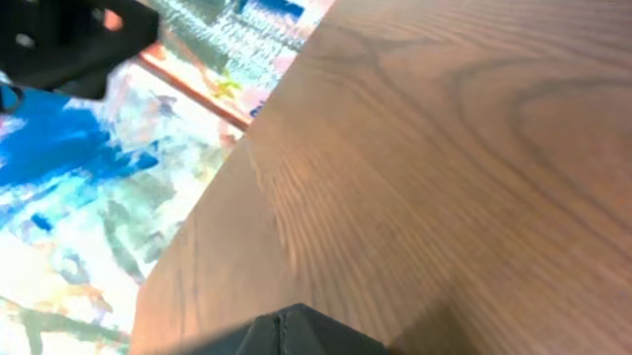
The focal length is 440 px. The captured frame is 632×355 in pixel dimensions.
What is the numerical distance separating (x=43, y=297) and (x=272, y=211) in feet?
3.407

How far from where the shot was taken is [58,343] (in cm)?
131.0

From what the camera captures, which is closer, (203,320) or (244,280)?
(244,280)

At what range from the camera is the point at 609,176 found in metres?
0.258

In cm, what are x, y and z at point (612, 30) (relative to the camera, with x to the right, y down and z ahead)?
(19.5, -9.7, 30.9)

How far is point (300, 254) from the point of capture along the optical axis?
19.00 inches

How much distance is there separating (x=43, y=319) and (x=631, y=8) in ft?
4.991

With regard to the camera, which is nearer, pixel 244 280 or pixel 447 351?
pixel 447 351

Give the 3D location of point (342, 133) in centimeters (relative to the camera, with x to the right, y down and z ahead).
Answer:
(3.1, -5.4, 54.8)

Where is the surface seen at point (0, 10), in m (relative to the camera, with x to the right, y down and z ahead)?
(-0.152, -0.081, 0.196)

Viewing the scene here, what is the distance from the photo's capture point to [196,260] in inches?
29.83

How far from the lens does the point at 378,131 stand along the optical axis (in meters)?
0.483

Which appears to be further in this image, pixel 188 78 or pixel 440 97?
pixel 188 78

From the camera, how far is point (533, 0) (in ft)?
1.275

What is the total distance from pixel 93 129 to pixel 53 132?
0.328 ft

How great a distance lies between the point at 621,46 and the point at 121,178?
3.677ft

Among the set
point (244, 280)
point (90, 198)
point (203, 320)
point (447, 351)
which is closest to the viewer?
point (447, 351)

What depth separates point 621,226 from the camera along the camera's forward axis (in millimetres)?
239

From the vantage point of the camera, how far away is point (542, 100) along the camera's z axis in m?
0.323

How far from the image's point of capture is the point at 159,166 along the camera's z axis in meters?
1.163

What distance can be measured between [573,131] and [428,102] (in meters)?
0.160

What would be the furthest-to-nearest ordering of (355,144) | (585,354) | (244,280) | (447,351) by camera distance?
(244,280) > (355,144) > (447,351) > (585,354)

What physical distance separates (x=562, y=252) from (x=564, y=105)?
0.107 m
